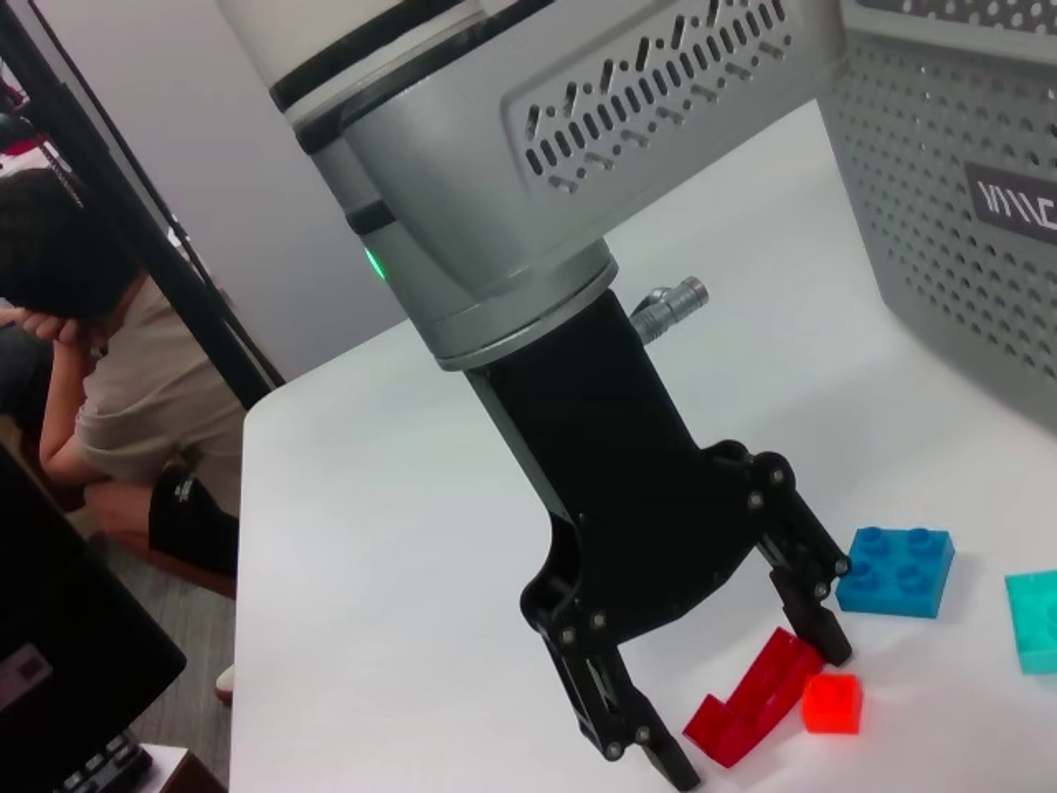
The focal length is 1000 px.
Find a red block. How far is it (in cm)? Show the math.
Location: (757, 693)
Opposite edges: (702, 751), (808, 645)
Size in the image = √((808 − 702)² + (751 − 645)²) = 150 px
Real size ≈ 4.8 cm
Depth = focal length × real size ÷ size in the image = 1000 × 4.8 ÷ 150 = 32.0 cm
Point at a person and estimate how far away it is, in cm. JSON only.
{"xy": [99, 372], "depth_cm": 136.0}
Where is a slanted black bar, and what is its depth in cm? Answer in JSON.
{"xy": [132, 208], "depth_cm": 96.6}
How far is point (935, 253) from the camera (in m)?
0.374
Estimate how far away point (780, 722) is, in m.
0.321
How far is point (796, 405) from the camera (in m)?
0.447
